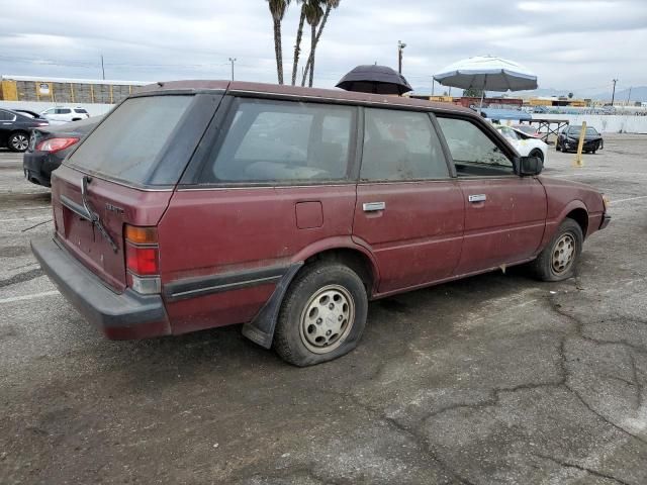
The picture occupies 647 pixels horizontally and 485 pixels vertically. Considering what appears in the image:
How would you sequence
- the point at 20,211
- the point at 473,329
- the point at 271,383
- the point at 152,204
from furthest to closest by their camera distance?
1. the point at 20,211
2. the point at 473,329
3. the point at 271,383
4. the point at 152,204

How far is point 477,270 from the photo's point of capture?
432 centimetres

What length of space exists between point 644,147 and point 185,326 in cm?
3579

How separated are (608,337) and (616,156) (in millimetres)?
23746

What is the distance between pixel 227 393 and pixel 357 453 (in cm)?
87

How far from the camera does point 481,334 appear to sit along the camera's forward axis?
3918mm

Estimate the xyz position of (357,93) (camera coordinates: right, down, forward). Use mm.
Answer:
(220, -968, 3475)

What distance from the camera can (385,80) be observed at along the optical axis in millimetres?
10664

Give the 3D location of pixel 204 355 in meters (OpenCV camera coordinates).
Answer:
(-0.77, 0.73, 3.49)

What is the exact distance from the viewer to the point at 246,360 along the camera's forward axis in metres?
3.43

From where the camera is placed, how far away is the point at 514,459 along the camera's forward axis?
8.26 ft

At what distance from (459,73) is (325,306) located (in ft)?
47.0

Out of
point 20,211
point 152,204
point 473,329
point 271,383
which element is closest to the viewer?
point 152,204

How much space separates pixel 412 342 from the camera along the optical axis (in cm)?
378

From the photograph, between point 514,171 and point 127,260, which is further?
point 514,171

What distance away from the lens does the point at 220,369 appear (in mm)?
3309

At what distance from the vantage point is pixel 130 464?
2.41m

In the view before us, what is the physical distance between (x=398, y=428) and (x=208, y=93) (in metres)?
2.03

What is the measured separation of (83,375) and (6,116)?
16.0 metres

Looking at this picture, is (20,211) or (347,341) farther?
(20,211)

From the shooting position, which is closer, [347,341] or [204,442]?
[204,442]

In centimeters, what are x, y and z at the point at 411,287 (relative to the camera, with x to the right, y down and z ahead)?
(64, 33, 388)

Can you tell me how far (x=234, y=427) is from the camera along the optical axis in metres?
2.70
